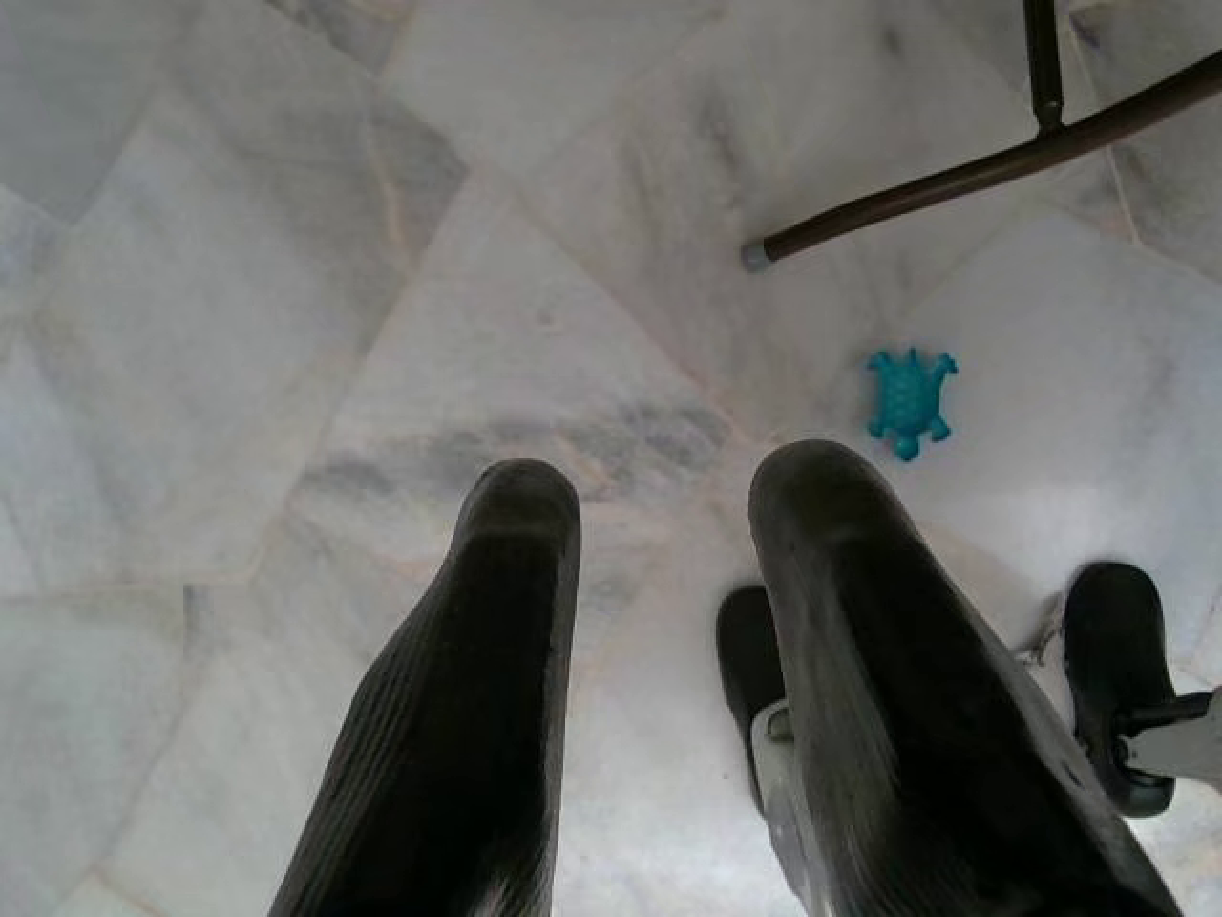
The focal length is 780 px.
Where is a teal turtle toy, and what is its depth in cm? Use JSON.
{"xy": [909, 398], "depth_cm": 61.6}
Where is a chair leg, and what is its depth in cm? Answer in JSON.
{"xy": [953, 182], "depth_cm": 49.4}
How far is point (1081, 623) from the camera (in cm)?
59.9
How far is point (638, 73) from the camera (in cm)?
66.4
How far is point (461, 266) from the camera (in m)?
0.669
